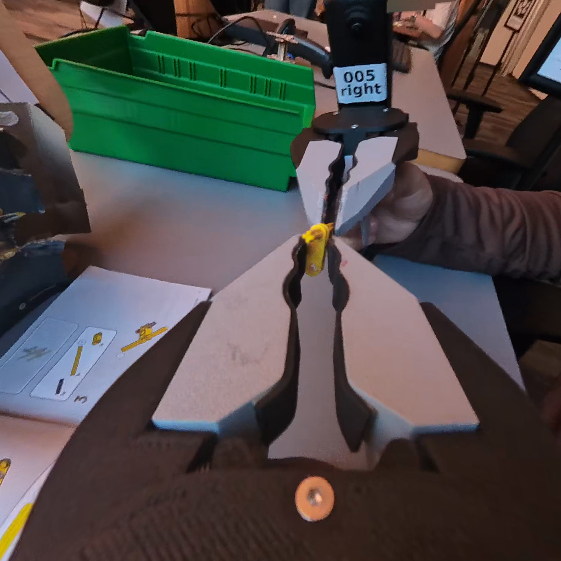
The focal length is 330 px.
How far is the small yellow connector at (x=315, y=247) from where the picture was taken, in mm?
139
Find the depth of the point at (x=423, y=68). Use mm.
1024
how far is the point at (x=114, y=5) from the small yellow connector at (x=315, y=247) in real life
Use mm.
3458
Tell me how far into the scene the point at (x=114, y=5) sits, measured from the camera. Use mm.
2598
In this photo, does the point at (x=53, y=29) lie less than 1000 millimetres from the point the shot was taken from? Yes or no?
no
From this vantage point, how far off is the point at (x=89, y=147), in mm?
416
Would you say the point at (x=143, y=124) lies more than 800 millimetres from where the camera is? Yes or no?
no
